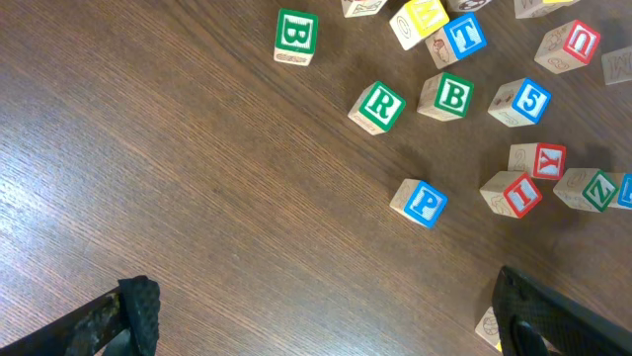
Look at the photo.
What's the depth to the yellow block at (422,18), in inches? 10.1 inches.
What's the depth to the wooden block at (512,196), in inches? 10.9 inches.
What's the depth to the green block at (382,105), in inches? 10.0 inches.
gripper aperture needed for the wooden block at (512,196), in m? 0.042 meters.
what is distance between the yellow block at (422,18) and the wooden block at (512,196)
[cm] 16.9 centimeters.
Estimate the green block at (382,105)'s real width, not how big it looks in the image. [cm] 2.9 centimeters.
